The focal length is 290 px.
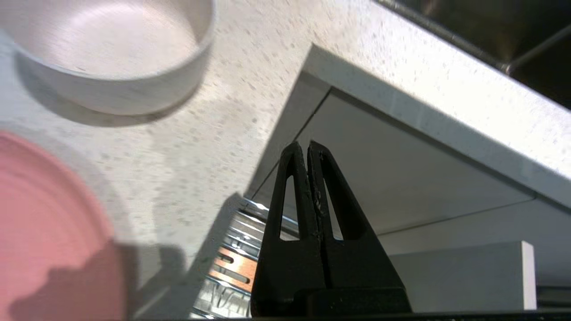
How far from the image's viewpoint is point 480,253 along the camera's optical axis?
0.38 meters

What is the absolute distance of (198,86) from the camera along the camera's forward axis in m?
0.26

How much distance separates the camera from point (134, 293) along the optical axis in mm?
188

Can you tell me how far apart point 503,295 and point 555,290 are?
1.537 ft

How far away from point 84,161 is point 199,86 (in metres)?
0.11

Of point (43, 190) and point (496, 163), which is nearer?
point (43, 190)

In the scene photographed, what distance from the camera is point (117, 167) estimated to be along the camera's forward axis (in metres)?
0.22

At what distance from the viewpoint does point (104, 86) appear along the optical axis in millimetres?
181

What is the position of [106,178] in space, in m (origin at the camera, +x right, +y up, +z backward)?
(-0.131, -0.010, -0.212)

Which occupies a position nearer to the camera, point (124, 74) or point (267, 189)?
point (124, 74)

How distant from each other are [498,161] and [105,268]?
444 millimetres

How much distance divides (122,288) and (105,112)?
12.5 cm

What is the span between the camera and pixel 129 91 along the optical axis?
191 mm

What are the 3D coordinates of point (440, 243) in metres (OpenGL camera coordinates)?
(0.339, -0.172, -0.629)

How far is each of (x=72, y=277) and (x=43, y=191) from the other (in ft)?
0.20

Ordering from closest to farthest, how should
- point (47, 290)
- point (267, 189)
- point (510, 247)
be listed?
point (47, 290)
point (510, 247)
point (267, 189)

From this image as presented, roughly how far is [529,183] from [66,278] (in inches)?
20.41

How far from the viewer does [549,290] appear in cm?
63.0

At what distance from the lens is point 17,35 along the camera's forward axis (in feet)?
0.66

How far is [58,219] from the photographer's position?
18.9cm

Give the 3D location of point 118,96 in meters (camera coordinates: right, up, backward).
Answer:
(-0.112, 0.046, -0.193)

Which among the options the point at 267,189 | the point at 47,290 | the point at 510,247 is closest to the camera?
the point at 47,290

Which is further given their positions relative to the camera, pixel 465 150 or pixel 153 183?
pixel 465 150
